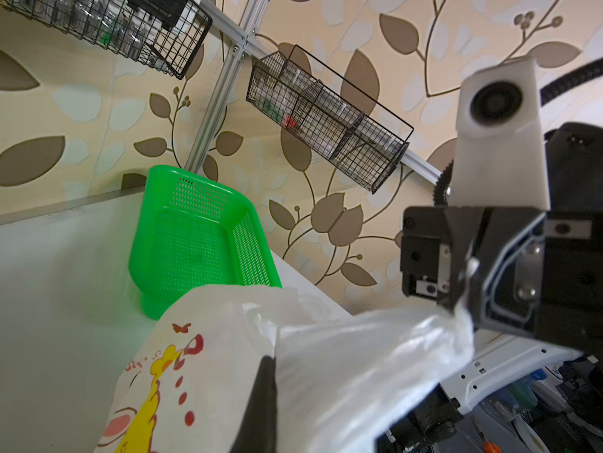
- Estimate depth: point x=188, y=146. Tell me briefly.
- Depth: 73.7 cm.
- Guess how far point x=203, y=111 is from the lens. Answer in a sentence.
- That's 70.6 cm.
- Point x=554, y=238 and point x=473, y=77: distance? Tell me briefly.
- Just about 10.2 cm.
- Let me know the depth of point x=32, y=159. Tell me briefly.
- Around 37.3 cm.
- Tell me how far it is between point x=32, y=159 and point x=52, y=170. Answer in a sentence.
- I'd say 4.0 cm.
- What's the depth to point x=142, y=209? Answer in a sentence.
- It's 41.5 cm away.
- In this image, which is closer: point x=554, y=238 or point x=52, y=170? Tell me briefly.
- point x=554, y=238
